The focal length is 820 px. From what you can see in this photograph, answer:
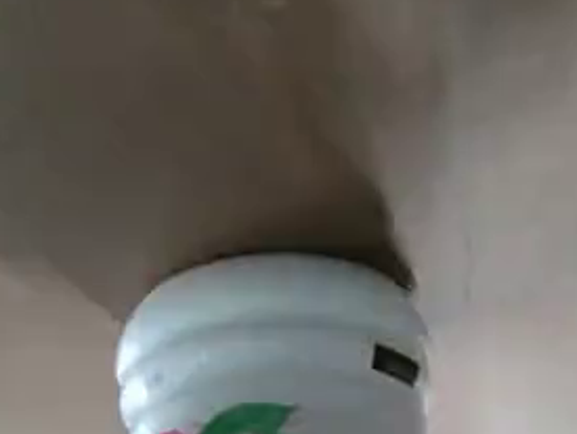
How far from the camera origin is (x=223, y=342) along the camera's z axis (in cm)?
13.6

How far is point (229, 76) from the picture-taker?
0.349 ft

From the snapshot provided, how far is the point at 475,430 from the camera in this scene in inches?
10.40

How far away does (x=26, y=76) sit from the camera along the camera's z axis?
10.5 cm

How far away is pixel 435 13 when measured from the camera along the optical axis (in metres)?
0.10

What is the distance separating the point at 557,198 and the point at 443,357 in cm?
7.5

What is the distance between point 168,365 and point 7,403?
0.343 feet

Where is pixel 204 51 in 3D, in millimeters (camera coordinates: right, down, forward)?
(-10, -20, 102)

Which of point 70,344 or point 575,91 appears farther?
point 70,344

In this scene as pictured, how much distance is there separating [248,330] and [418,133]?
0.146 feet

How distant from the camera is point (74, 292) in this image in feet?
0.53

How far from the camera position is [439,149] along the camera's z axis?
0.12m

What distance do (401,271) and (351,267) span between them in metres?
0.02

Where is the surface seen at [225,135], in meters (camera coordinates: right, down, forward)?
(-0.009, -0.011, 0.117)

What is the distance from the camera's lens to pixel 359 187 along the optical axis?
0.13 meters

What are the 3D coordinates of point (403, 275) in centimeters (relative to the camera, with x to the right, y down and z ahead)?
(2.3, 1.2, 15.8)

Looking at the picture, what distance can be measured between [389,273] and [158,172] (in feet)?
0.18

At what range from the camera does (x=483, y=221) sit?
140 millimetres

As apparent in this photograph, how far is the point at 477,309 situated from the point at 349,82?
3.28 inches

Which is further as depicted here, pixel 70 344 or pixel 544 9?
pixel 70 344
